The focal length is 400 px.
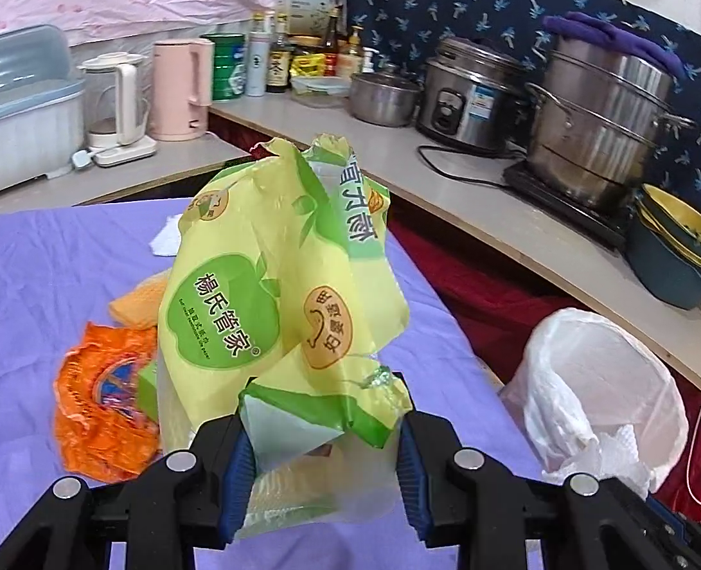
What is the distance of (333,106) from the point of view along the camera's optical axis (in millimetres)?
1006

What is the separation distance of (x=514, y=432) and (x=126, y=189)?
0.708 metres

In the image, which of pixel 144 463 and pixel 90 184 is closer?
pixel 144 463

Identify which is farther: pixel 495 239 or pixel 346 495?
pixel 495 239

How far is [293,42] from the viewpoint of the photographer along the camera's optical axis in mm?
1058

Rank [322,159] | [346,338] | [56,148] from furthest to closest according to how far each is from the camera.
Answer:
[56,148] → [322,159] → [346,338]

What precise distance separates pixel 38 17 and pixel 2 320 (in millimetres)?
727

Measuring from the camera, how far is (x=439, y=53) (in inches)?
31.94

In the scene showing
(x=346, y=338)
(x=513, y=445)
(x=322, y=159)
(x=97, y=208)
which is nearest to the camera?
(x=346, y=338)

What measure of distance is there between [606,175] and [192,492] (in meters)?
0.779

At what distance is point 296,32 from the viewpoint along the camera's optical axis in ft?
3.583

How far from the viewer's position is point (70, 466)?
216 millimetres

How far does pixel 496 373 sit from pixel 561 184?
1.266ft

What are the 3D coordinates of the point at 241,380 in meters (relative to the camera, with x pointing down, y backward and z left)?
(0.029, -0.115, 0.033)

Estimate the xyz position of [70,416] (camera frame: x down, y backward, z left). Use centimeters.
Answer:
(9.5, -21.9, 19.8)

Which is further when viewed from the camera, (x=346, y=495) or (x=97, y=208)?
(x=97, y=208)

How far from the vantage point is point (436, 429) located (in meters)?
0.090

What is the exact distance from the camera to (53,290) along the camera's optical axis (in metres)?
0.354

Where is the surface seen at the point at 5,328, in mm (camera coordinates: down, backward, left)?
(46, -295, 359)

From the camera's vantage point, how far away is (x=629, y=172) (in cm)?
59.3

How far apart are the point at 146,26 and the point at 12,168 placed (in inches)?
20.04

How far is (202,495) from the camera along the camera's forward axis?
0.219 feet

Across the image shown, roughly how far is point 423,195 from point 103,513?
63.5cm
